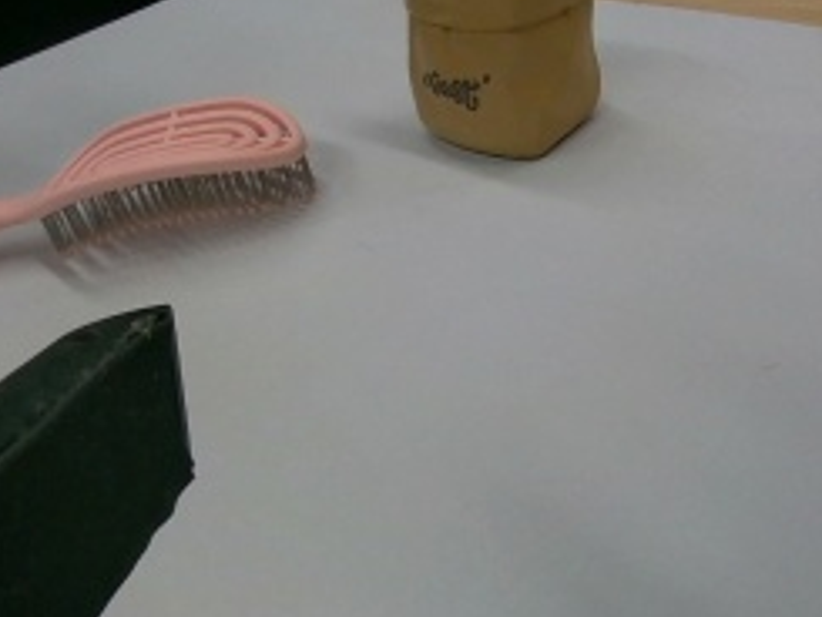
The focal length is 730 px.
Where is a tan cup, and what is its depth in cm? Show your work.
Position in the image: (504, 72)
Endpoints: (409, 46), (593, 38)
Size in pixels = sqrt((593 - 409)**2 + (46 - 38)**2) = 184 px
Actual size ~ 7.7 cm
Depth = focal length * actual size / size in pixels = 730 * 7.7 / 184 = 30.5 cm
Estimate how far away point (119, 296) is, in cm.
28.7
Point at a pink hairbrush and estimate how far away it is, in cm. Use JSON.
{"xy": [199, 159], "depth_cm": 29.0}
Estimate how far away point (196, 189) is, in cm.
32.4
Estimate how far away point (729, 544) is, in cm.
16.7
